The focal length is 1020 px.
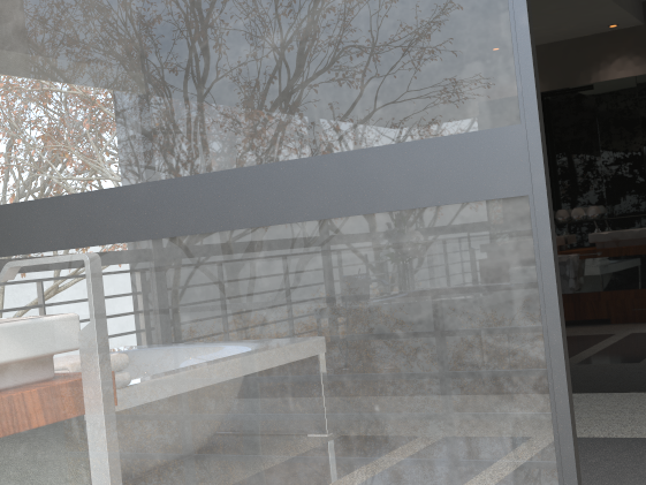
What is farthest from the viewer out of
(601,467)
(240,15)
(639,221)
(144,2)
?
(639,221)

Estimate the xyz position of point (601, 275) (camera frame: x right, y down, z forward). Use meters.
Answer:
(1.54, 0.18, 5.80)

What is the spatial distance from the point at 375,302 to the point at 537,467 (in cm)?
123

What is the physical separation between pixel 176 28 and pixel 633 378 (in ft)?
11.5

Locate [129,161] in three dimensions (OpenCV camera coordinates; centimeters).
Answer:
(-119, -49, 620)

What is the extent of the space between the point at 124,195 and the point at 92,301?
4.40ft

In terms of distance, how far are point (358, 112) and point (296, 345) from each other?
50.8 inches

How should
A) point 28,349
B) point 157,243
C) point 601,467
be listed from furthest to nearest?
point 601,467 → point 28,349 → point 157,243

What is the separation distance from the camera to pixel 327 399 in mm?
1093

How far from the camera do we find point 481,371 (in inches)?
66.4

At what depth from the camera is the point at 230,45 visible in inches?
121

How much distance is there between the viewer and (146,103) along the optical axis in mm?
3062

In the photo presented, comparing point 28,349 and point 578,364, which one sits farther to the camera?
point 578,364

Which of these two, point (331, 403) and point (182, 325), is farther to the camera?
point (182, 325)

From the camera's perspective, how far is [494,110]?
9.84ft

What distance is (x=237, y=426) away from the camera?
0.39 metres

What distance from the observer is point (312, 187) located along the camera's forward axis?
151 cm

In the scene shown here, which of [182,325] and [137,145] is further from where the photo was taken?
[137,145]

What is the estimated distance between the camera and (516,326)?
200cm

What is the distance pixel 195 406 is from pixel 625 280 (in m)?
4.89

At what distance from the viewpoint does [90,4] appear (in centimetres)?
358

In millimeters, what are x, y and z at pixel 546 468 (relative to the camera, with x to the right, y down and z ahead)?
(523, 531, 2448)

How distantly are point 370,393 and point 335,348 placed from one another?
0.26ft
